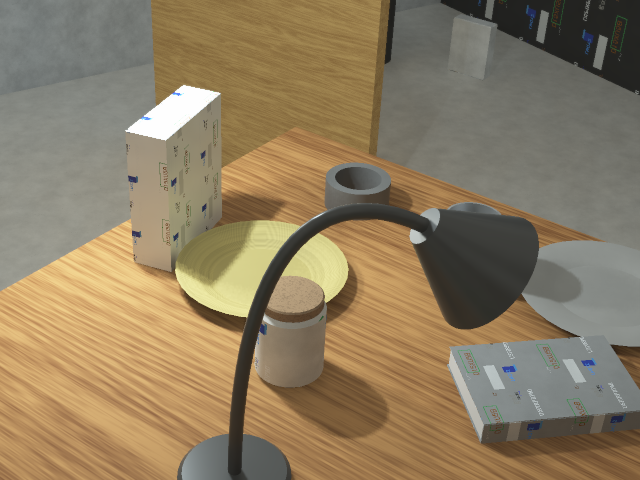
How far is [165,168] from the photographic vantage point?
1348 mm

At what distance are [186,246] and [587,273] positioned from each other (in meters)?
0.598

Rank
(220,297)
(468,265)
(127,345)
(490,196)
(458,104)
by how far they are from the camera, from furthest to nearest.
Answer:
(458,104) → (490,196) → (220,297) → (127,345) → (468,265)

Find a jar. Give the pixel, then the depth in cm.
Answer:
(292, 334), 118.8 cm

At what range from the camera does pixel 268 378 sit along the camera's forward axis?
1235 millimetres

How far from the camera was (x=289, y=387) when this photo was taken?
123.4 cm

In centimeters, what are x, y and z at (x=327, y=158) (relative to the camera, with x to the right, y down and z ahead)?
(1.3, -14.4, 175.8)

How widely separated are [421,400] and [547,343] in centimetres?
19.2

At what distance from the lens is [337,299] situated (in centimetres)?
140.4

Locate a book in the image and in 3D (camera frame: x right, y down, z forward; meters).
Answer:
(544, 388), at (0.276, 0.182, 1.218)

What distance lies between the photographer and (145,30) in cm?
397.6

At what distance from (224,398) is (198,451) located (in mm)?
113

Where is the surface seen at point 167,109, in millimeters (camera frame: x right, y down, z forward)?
(-215, -184, 1402)

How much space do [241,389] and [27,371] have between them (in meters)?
0.362

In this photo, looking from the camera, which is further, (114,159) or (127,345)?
(114,159)

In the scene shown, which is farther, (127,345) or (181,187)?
(181,187)

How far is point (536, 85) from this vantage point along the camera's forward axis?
4.058 metres

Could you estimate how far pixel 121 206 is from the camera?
311.0 cm

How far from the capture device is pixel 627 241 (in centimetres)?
307.5
